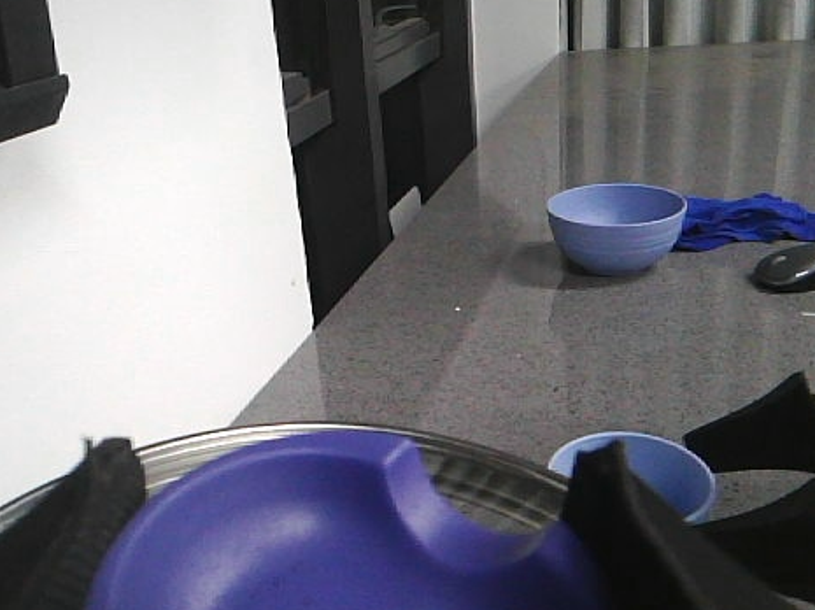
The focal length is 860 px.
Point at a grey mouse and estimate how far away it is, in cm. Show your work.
Pixel: (798, 269)
Edges: (798, 246), (805, 289)
Span in pixels = sqrt((805 - 798)**2 + (289 - 246)**2) = 44 px
Real span ~ 4.5 cm
Distance = focal length * real span / span in pixels = 860 * 4.5 / 44 = 88.0 cm
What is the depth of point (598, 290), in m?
0.897
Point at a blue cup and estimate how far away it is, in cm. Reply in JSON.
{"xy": [668, 467], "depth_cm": 46.2}
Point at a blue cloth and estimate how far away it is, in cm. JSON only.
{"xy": [763, 216], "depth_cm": 98.6}
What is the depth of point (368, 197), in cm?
172.9
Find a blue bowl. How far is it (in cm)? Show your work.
Pixel: (595, 242)
Edges: (552, 229), (680, 229)
Span in pixels = 680 - 552 = 128 px
Real span ~ 12.7 cm
Distance = focal length * real span / span in pixels = 860 * 12.7 / 128 = 85.3 cm
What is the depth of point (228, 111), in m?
0.690
